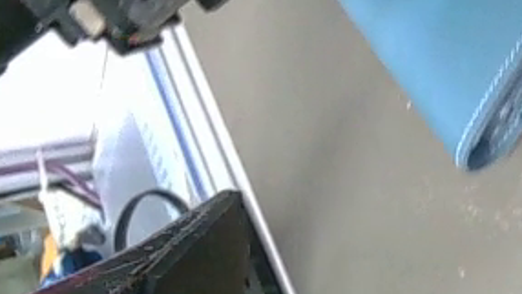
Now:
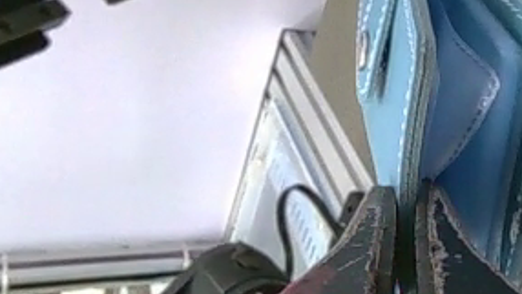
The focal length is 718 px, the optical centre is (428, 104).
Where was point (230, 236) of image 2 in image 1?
[94, 150]
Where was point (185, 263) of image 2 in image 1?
[40, 179]
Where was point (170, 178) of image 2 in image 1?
[0, 87]
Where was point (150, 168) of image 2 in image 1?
out of view
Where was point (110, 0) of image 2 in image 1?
out of view
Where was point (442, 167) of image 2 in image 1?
moved
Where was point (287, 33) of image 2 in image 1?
out of view
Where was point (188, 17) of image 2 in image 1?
out of view
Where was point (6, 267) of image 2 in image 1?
out of view
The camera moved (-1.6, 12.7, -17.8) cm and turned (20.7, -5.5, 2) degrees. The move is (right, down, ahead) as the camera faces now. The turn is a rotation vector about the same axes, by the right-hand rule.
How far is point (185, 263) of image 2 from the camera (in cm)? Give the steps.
Match in image 1: (40, 179)
Lens distortion: small
Without the rotation = (40, 179) rotated by (-20.7, 5.5, -2) degrees = (96, 468)
Shift in y = 468 − 263 = 205 px
Pixels from centre = 468 − 104 = 364 px
Depth = (focal length × move down − pixels from centre × move ahead) / shift = (718 × 12.7 − 364 × (-17.8)) / 205 = (9118.6 − (-6479.2)) / 205 = 15597.8 / 205 = 76.1 cm
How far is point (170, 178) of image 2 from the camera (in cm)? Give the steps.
Match in image 1: (0, 87)
Lens distortion: too large to triangulate
Depth by eye ≈ 73.5 cm
